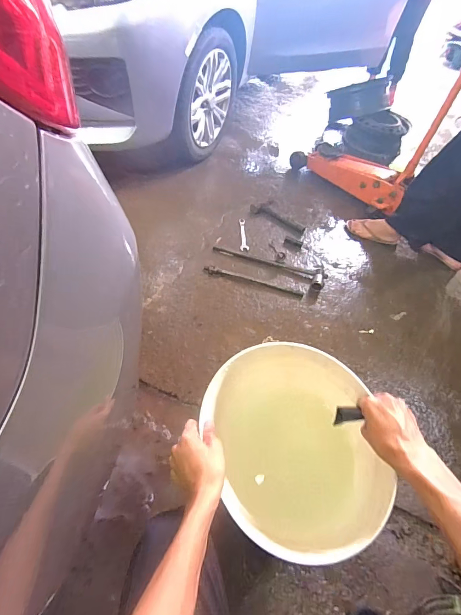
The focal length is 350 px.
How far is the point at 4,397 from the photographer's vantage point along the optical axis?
0.600ft

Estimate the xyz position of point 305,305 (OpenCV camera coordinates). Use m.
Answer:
(0.263, -0.010, 1.207)

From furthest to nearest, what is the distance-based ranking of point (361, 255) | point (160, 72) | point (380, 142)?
1. point (380, 142)
2. point (361, 255)
3. point (160, 72)

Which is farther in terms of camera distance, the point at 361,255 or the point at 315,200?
the point at 315,200

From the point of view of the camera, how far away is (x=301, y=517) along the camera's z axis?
0.73m

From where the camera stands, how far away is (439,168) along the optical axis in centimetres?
121.2

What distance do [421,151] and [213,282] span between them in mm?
1040

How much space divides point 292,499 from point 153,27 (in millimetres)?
1459

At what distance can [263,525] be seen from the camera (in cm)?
72.1

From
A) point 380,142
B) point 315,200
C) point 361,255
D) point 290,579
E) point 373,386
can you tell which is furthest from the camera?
point 380,142

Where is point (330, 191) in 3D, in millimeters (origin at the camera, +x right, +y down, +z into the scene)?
(505, -590, 1737)

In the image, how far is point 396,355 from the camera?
1119 mm

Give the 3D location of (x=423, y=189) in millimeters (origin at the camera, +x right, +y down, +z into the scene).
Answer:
(736, -448, 1306)

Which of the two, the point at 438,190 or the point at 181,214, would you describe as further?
the point at 181,214

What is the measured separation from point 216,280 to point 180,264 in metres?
0.15

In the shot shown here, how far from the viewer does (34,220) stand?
0.596 feet

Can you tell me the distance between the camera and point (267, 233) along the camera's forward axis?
1.44 metres

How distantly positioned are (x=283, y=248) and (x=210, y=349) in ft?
1.83

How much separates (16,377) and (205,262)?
1.10 metres

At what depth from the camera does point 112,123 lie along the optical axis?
1.27 metres

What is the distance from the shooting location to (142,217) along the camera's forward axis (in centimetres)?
148.5

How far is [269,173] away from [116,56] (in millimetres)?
877

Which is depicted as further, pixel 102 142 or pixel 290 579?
pixel 102 142
